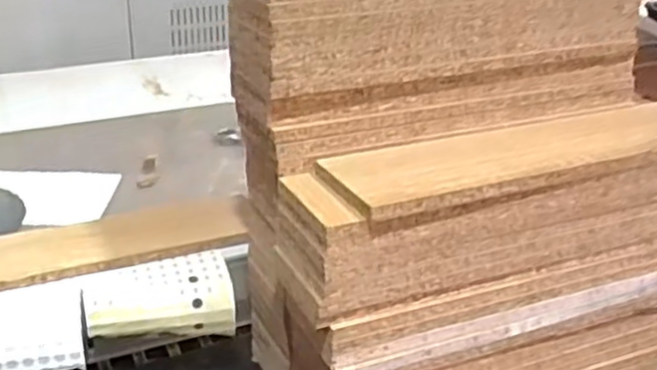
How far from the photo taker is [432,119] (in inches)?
25.12

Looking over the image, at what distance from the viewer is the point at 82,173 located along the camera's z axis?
86.7cm

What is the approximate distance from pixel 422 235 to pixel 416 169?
0.055 m

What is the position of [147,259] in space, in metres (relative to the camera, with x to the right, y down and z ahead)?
(-0.174, 0.072, 0.690)

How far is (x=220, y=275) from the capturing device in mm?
685

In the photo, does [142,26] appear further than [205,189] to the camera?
Yes

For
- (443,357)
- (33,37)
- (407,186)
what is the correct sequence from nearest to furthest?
(407,186), (443,357), (33,37)

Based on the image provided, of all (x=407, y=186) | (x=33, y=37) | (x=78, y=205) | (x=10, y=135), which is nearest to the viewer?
(x=407, y=186)

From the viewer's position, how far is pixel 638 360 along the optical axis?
72.8 cm

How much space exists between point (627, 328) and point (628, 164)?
0.175 meters

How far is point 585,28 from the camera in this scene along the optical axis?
26.70 inches

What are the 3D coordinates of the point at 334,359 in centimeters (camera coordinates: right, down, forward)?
(0.4, 13.3, 56.4)

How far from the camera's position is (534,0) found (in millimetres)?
639

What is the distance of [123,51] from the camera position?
234.4 cm

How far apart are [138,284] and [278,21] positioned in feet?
0.932

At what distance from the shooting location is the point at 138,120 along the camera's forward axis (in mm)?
1033

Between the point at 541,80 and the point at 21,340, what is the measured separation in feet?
1.672

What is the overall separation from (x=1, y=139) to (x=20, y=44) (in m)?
1.374

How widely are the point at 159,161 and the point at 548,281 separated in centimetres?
50.5

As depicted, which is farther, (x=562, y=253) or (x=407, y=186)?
(x=562, y=253)

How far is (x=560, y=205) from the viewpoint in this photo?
1.992ft

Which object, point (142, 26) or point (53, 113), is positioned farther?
point (142, 26)

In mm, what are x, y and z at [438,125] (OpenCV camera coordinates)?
(94, -52, 642)
